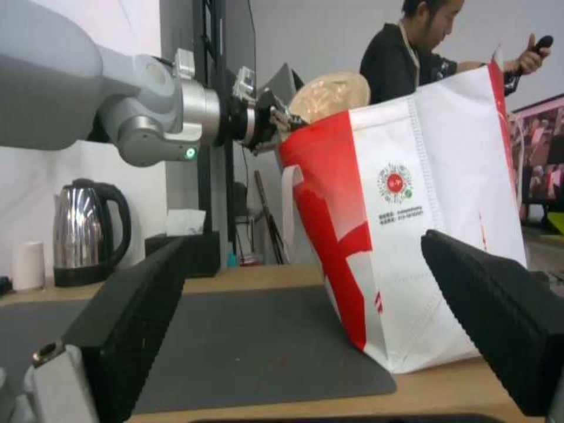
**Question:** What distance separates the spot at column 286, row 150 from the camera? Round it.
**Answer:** 0.39 m.

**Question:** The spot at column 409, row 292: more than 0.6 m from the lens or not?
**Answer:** No.

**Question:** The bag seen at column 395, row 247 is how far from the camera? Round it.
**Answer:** 0.35 m.

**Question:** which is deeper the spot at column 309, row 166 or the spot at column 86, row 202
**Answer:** The spot at column 86, row 202.

